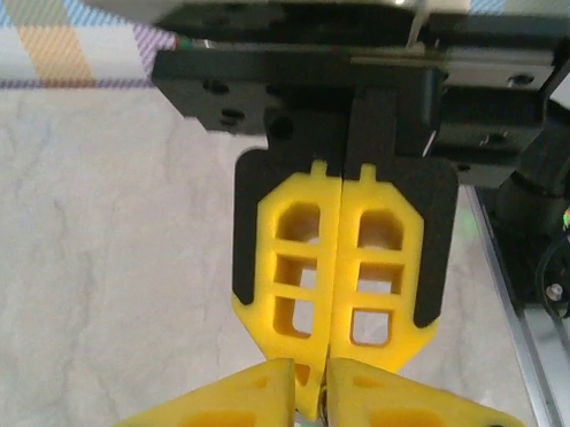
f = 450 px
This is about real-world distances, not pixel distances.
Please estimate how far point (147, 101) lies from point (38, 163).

Approximately 0.169 metres

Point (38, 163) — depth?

Approximately 0.565 metres

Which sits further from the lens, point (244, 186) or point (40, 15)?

Point (40, 15)

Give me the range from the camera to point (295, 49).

Approximately 0.105 metres

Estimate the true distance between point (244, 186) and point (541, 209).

Approximately 0.364 metres

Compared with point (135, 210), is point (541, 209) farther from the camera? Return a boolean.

False

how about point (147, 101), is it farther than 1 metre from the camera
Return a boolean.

False

